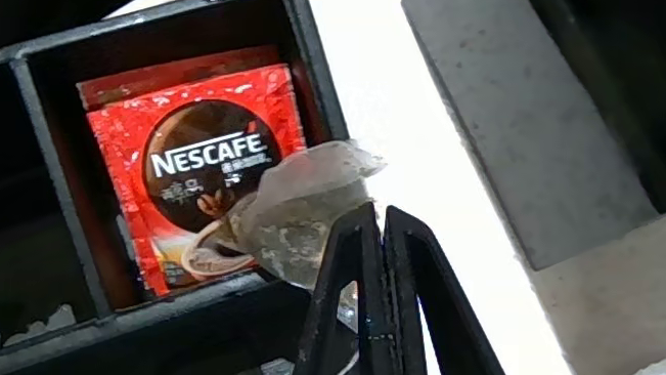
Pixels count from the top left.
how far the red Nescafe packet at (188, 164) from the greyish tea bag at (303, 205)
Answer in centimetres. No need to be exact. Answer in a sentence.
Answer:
The estimated distance from the greyish tea bag at (303, 205) to the red Nescafe packet at (188, 164) is 7 cm.
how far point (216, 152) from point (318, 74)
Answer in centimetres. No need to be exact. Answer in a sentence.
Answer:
The estimated distance from point (318, 74) to point (216, 152) is 4 cm.
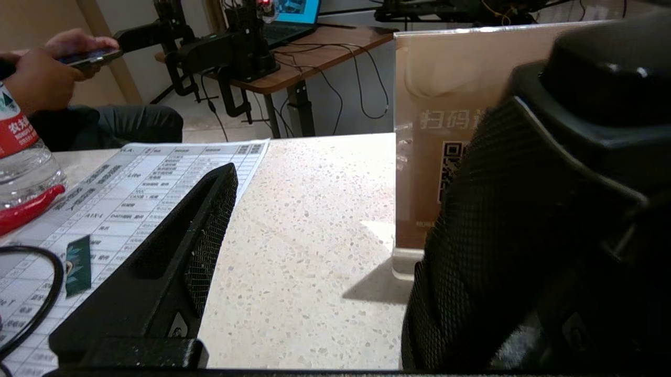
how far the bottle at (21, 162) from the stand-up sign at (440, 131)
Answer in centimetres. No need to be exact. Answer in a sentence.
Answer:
The estimated distance from the stand-up sign at (440, 131) to the bottle at (21, 162) is 40 cm.
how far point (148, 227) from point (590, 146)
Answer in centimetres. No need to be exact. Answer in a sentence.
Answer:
The estimated distance from point (590, 146) to point (148, 227) is 34 cm.
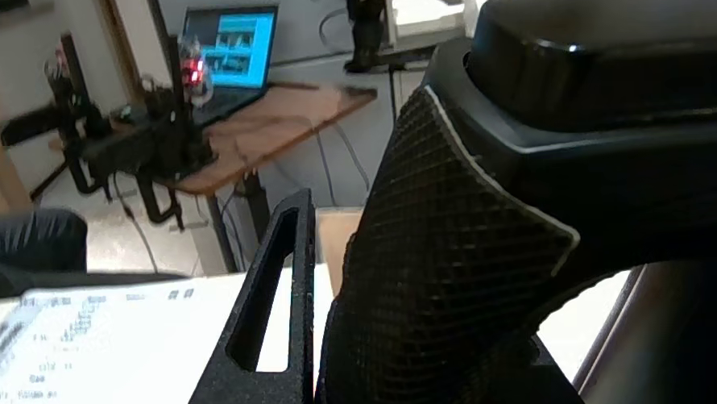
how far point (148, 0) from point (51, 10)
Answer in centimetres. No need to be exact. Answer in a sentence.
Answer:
The estimated distance from point (51, 10) to point (148, 0) is 223 cm.
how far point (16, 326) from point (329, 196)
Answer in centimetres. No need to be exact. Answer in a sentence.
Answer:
The estimated distance from point (329, 196) to point (16, 326) is 134 cm.
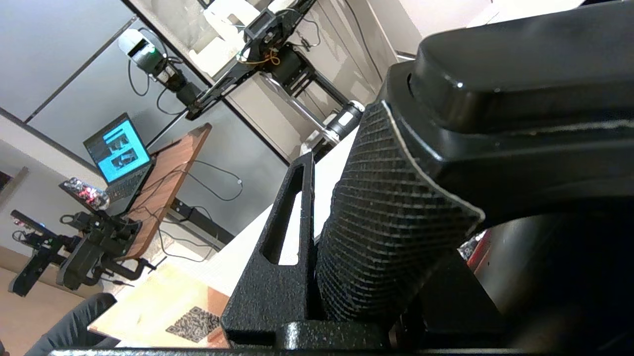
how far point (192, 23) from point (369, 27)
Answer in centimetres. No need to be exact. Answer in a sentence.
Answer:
The estimated distance from point (369, 27) to point (192, 23) is 93 cm.
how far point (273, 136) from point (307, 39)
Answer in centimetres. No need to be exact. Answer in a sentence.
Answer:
The estimated distance from point (307, 39) to point (273, 136) is 57 cm.
